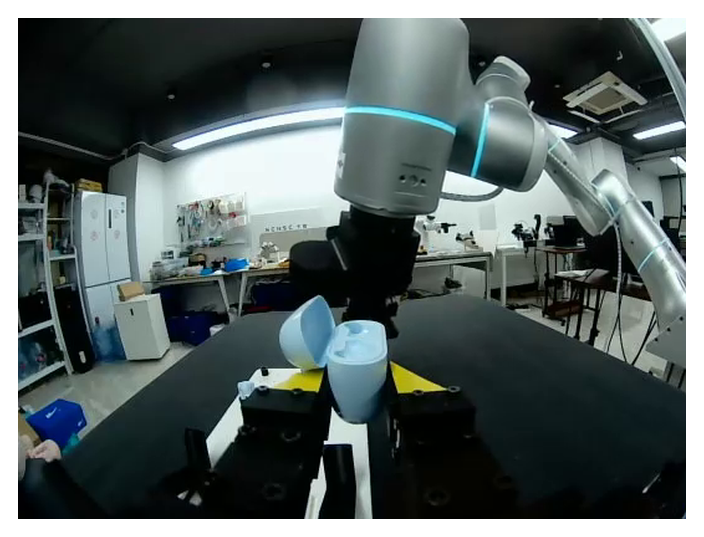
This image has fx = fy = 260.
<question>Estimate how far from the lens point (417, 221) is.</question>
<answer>around 2.72 meters</answer>
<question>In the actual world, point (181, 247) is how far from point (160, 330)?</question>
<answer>around 1.47 meters</answer>
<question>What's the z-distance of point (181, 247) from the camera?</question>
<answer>around 3.15 meters</answer>
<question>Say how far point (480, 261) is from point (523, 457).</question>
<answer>around 2.40 meters</answer>
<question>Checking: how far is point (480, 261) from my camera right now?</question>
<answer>around 2.27 meters</answer>
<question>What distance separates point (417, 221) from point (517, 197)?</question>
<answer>around 1.62 meters</answer>
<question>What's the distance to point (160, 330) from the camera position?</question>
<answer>around 2.11 meters</answer>
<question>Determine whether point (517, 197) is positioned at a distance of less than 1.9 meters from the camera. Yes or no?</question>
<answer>no</answer>
